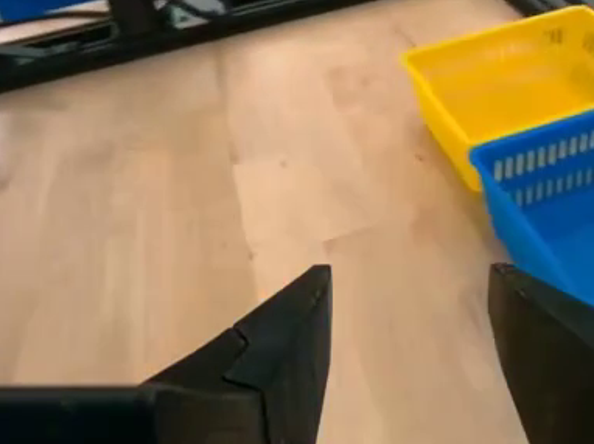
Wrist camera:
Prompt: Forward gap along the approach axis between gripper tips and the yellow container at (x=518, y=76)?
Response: Moving straight along its axis, the tool tip reaches the level of the yellow container at (x=518, y=76) after 30.5cm.

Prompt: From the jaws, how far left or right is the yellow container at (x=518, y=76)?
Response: Measured sideways from the fingers, the position of the yellow container at (x=518, y=76) is 11.3cm to the right.

